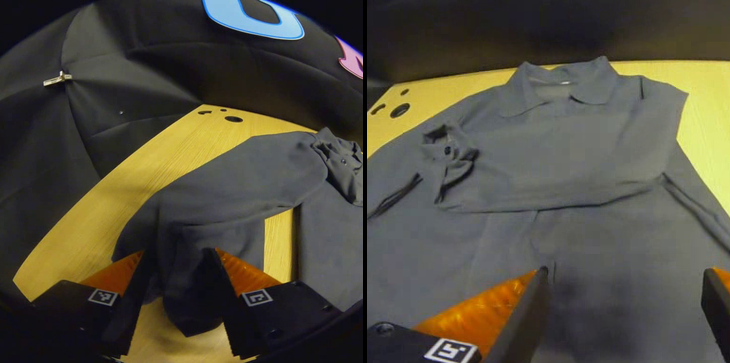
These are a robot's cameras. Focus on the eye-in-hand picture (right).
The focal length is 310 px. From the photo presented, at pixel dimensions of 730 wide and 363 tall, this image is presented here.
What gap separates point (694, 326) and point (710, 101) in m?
0.393

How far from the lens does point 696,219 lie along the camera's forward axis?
0.301 m

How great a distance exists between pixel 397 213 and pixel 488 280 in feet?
0.647

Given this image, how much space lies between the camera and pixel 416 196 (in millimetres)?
424

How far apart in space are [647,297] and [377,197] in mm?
415

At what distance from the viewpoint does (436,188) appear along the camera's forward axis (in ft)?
1.292

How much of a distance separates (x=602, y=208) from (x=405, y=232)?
267 millimetres

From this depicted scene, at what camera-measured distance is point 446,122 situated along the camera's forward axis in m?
0.457

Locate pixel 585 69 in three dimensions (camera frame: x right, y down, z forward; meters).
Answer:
(0.065, -0.244, 0.549)

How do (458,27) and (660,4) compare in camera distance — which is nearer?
(660,4)

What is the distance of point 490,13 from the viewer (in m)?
0.473

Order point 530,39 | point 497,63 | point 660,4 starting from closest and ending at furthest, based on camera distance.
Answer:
1. point 660,4
2. point 530,39
3. point 497,63

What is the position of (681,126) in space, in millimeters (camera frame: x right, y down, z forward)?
(194, -91, 411)

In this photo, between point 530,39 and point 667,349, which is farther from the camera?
point 530,39

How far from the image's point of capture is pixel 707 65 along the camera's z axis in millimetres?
508

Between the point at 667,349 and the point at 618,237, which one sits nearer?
the point at 667,349

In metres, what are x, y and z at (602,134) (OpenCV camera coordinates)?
(0.075, -0.075, 0.418)

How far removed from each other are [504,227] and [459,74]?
48.8cm

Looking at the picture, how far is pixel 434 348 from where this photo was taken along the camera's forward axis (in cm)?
8.0

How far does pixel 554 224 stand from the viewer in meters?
0.341

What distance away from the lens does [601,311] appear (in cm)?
26.1

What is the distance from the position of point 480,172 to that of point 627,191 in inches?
8.05

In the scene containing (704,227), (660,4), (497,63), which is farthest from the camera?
(497,63)
